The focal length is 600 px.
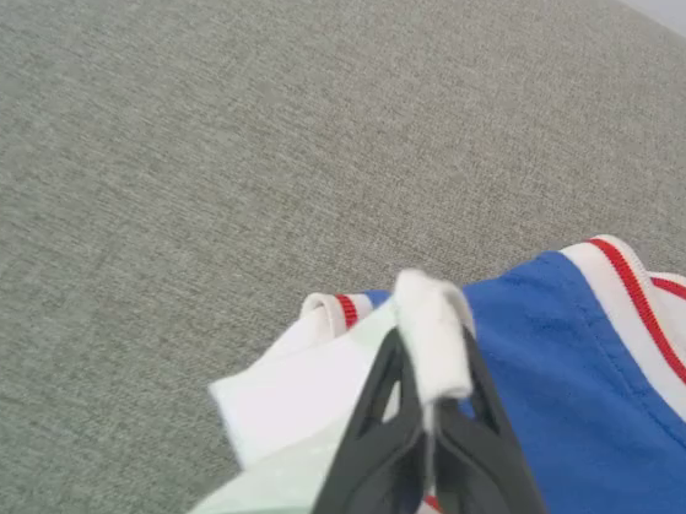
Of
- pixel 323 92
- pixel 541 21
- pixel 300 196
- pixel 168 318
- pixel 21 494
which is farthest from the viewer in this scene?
pixel 541 21

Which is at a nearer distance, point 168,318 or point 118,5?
point 168,318

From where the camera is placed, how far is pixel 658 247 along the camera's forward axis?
0.684 feet

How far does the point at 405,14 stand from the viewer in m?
0.263

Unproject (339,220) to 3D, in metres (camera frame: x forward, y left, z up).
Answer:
(0.191, 0.001, 0.011)

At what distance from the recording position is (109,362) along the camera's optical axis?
0.159m

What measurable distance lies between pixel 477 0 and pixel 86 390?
9.42 inches

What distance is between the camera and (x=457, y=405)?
8.2 centimetres

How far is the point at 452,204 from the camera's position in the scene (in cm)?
20.2

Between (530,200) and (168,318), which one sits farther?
(530,200)

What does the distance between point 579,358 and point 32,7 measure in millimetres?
213

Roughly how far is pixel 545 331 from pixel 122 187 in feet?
0.426

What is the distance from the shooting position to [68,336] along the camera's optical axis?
0.161 meters

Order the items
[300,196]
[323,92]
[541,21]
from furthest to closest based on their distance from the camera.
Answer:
[541,21] > [323,92] > [300,196]

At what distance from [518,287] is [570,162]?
7.8 cm

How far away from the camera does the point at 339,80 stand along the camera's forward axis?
228 millimetres

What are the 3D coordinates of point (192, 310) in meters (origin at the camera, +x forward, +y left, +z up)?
(0.168, 0.039, -0.015)

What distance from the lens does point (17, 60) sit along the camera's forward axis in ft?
0.683

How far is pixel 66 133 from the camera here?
7.65 inches

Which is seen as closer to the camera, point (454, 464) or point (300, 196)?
point (454, 464)

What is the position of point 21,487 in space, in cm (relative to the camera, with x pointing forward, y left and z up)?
(14.3, 7.1, -5.2)

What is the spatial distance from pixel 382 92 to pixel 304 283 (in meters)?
0.089
